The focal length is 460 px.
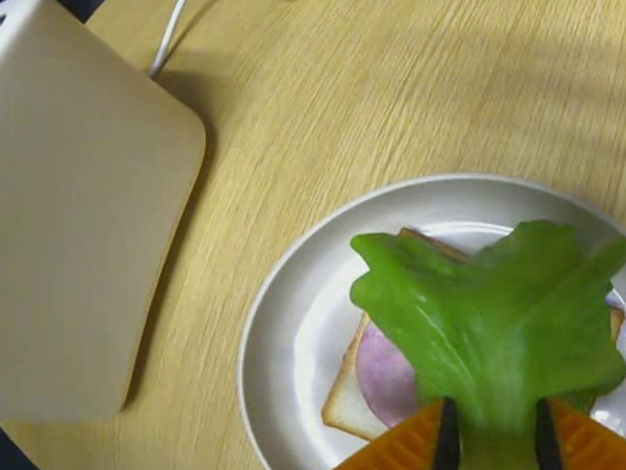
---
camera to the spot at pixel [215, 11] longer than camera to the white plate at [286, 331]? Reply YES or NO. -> YES
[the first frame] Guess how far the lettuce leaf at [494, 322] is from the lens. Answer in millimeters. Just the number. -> 139
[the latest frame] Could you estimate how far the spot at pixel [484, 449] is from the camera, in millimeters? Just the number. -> 129
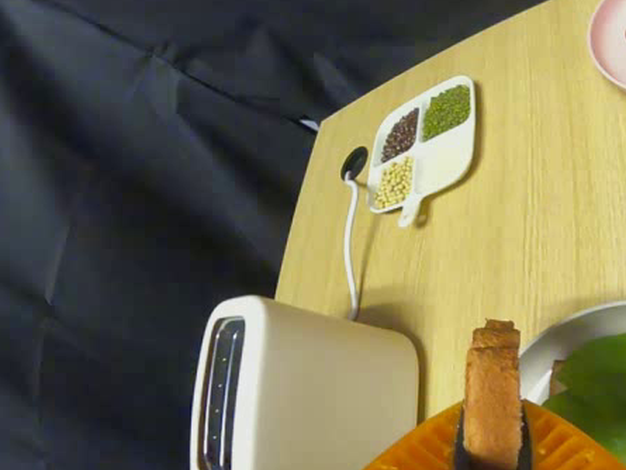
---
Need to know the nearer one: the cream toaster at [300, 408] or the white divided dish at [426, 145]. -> cream toaster
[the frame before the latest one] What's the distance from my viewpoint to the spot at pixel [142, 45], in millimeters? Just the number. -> 389
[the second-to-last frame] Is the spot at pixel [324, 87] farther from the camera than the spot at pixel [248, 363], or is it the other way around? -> spot at pixel [324, 87]
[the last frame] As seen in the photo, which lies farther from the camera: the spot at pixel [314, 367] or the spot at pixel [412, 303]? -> spot at pixel [412, 303]
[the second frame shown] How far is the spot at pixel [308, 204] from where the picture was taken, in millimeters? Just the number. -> 743
